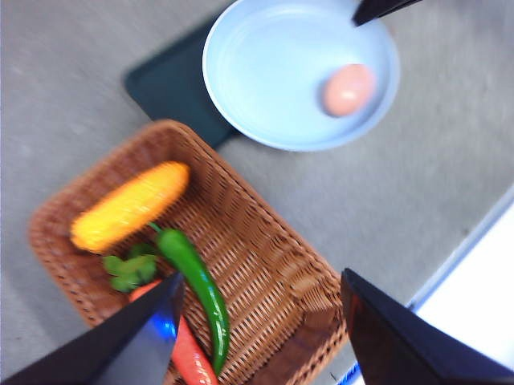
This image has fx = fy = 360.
### With pixel x increasing to the right, is the green pepper at (177, 250)'s x-coordinate minus the image centre's x negative or positive?
negative

### If y increases upward from the bottom of the image, is the y of the yellow corn cob at (131, 206) minus the y of the orange-red carrot at (189, 360) negative or positive?
positive

### To turn away from the green pepper at (177, 250), should the wrist camera pan left or right?
right

### With the photo rotated by two full turns, is the yellow corn cob at (131, 206) to the right or left of the pinkish-brown egg at (350, 87)?
left

### Suppose the robot spins its wrist half a turn around the camera's viewing axis. Would the pinkish-brown egg at (350, 87) then appear left or right of the yellow corn cob at (131, 206)?
left

### Trimming the image from the top edge downward, which of the orange-red carrot at (189, 360) or the green pepper at (177, 250) stays visible longer?
the orange-red carrot

